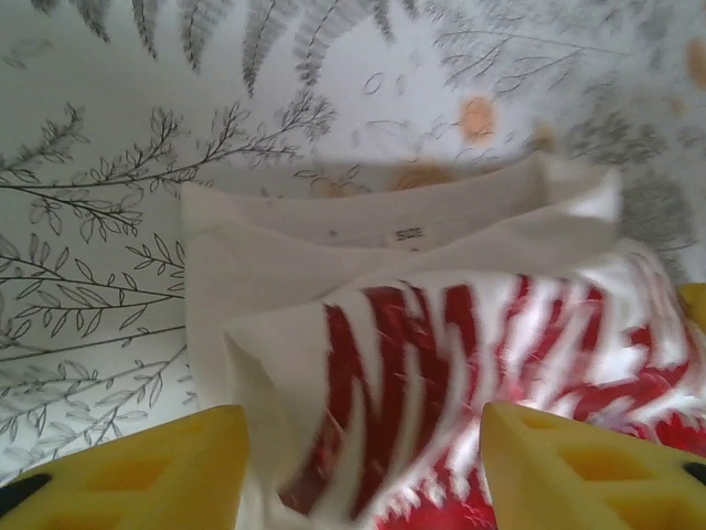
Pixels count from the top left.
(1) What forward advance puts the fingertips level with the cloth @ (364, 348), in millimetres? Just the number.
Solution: 6
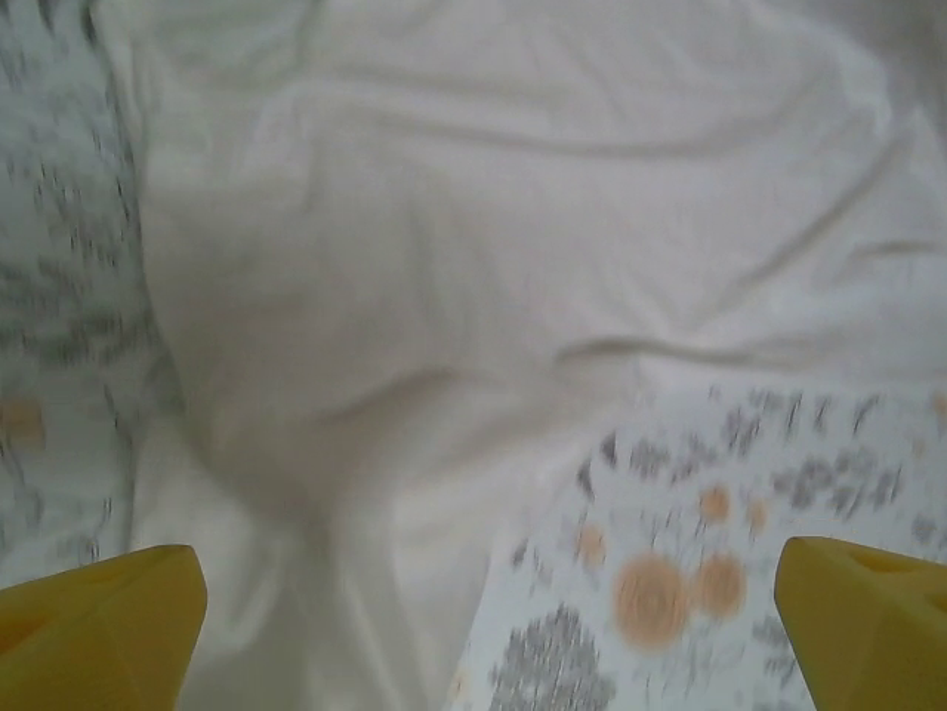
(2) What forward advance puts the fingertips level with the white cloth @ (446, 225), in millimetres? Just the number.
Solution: 179
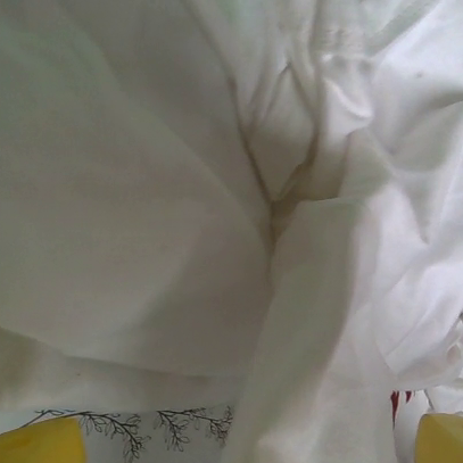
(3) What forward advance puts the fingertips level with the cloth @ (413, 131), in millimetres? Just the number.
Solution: 116
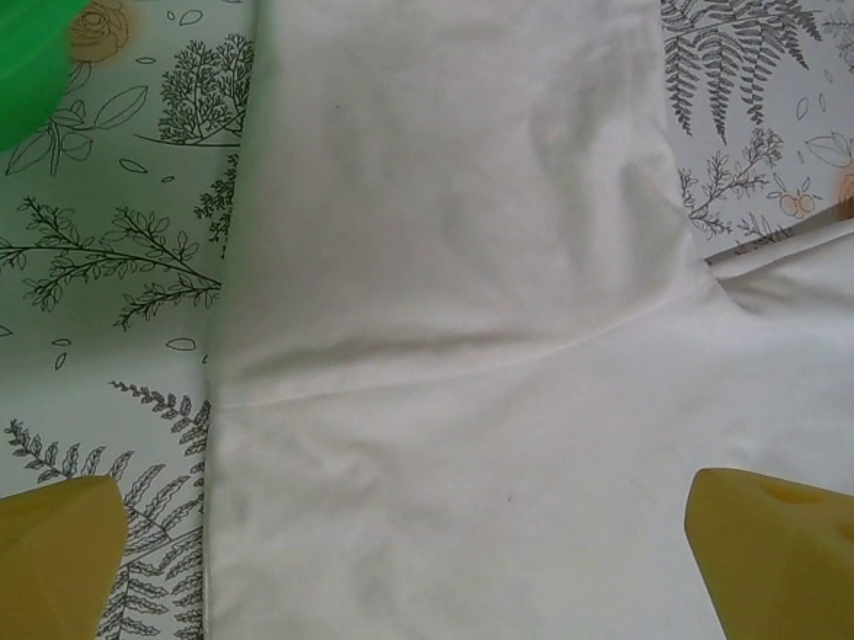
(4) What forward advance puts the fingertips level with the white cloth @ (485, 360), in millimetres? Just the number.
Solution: 99
